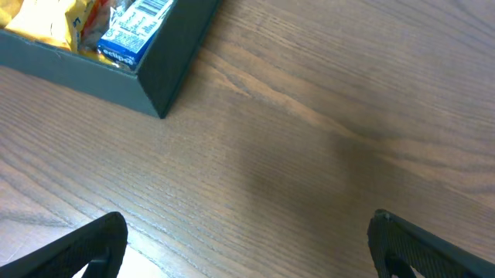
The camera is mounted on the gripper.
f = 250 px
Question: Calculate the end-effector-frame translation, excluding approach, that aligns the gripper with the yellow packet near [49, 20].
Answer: Left by 149 mm, up by 74 mm

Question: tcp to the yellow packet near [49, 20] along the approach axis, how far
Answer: Roughly 134 mm

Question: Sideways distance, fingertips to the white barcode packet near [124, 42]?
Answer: Left by 95 mm

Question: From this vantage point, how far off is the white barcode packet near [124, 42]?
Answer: Roughly 195 mm

